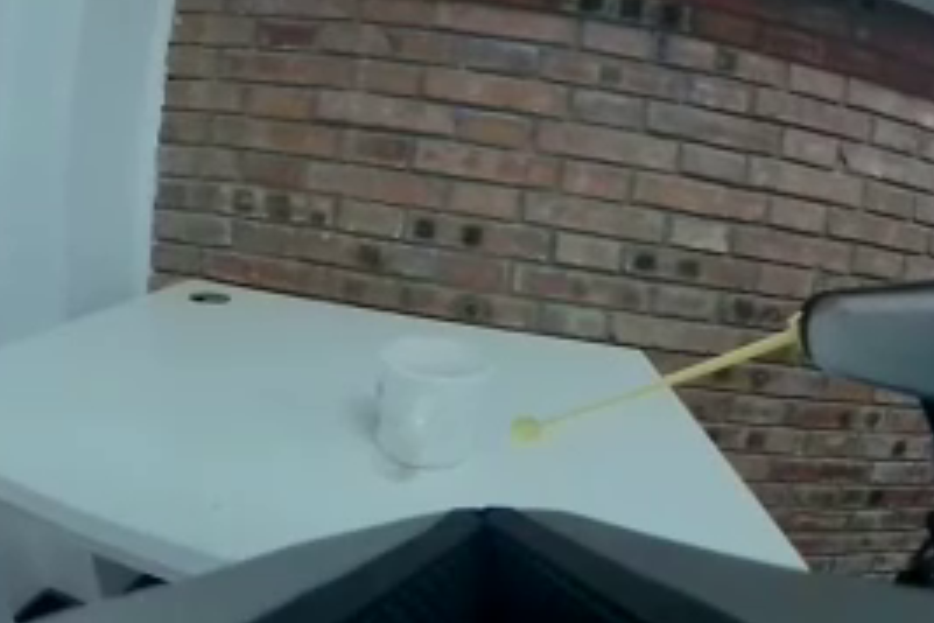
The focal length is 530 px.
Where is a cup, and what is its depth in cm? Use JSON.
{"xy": [428, 379], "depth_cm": 39.9}
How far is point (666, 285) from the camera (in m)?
0.824
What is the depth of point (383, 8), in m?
0.785
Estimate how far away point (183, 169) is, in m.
0.833
